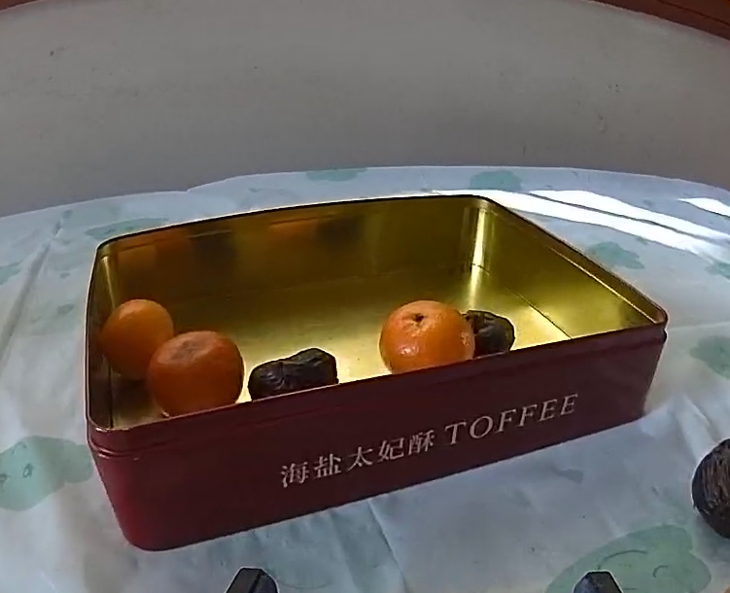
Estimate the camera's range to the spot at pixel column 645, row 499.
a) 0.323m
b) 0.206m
b
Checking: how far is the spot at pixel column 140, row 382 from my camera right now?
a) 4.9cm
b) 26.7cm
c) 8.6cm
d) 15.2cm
b
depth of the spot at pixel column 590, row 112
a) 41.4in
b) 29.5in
b
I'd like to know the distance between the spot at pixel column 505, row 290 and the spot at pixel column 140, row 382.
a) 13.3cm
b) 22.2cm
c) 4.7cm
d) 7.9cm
b
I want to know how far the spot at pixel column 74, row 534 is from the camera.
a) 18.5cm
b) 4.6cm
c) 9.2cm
a
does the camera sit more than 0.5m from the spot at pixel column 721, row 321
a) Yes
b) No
b
